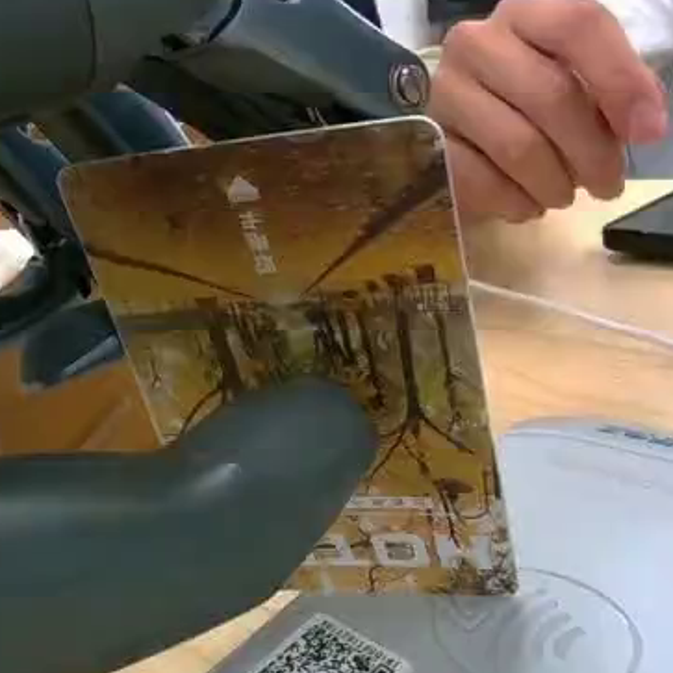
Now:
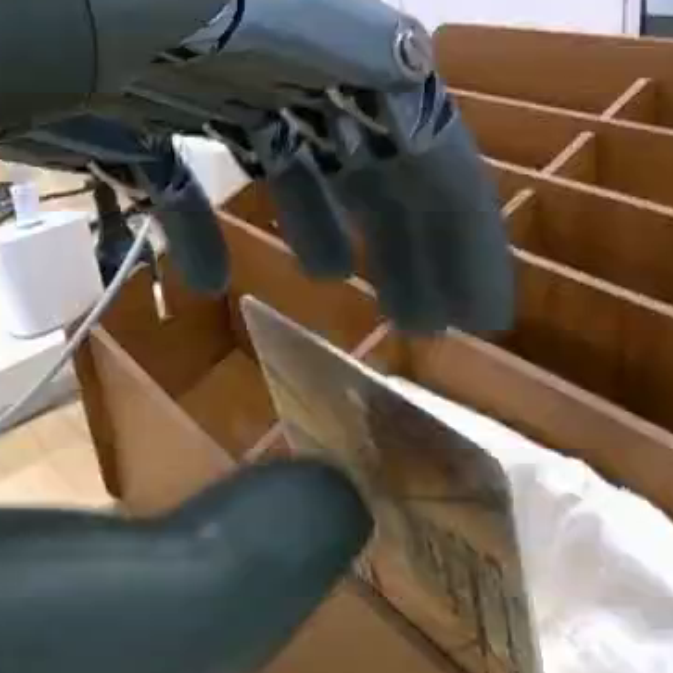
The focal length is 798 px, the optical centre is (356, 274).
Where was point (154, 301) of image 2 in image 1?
out of view
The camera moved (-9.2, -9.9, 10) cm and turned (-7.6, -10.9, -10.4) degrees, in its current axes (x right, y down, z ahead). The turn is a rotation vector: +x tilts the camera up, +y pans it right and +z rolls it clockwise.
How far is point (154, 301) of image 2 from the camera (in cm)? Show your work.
Match in image 1: out of view, so can't triangulate
Depth by eye: about 25.8 cm
